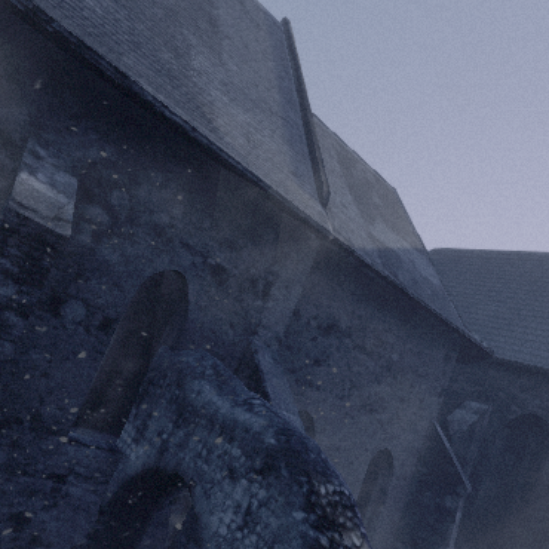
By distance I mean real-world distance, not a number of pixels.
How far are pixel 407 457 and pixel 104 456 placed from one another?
7756 millimetres

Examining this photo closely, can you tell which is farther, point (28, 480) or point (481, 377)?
point (481, 377)

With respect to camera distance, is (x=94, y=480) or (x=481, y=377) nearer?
(x=94, y=480)

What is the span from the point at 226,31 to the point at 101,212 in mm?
5664

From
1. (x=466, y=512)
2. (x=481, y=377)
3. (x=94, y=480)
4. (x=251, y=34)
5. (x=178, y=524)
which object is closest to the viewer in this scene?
(x=94, y=480)

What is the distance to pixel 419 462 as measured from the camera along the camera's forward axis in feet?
38.9

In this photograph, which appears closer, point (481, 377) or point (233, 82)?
point (233, 82)

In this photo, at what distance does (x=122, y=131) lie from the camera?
20.3 feet

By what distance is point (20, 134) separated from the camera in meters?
5.33

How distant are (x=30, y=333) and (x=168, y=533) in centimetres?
385

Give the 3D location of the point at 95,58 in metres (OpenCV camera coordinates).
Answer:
(-2.14, -2.56, 5.40)

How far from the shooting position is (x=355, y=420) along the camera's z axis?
10313 mm

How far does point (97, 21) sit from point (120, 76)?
1215mm

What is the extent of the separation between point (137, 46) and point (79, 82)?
1.30m

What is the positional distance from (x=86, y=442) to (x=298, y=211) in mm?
4719

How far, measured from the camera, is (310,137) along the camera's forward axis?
1000cm

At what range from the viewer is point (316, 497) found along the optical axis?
4.15 meters

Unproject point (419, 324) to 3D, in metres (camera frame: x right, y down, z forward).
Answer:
(3.21, 1.14, 11.49)

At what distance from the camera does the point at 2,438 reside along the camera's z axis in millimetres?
5420

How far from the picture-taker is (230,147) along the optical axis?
713cm

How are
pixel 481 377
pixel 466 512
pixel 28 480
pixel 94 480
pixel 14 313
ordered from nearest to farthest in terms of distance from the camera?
pixel 14 313 < pixel 28 480 < pixel 94 480 < pixel 466 512 < pixel 481 377

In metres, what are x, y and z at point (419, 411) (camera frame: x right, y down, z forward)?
(3.30, 3.23, 11.77)

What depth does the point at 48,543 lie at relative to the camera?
588cm
